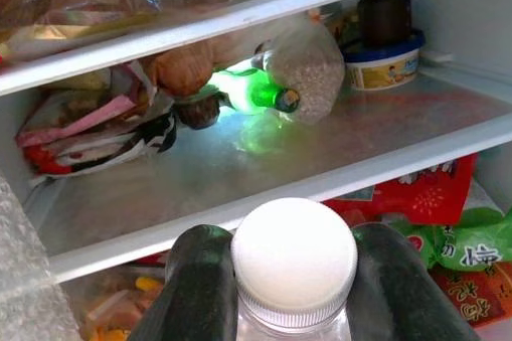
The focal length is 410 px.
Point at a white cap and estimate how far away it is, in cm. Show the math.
Position in the image: (294, 247)
Edge pixels: (284, 198), (308, 327)
Apparent span = √((308 − 284)² + (327 − 198)²) = 131 px
True span ≈ 3.0 cm
Distance from the camera = focal length × true span ÷ apparent span = 410 × 3.0 ÷ 131 = 9.4 cm
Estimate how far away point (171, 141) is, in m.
0.542
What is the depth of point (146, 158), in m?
0.548
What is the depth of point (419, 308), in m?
0.066
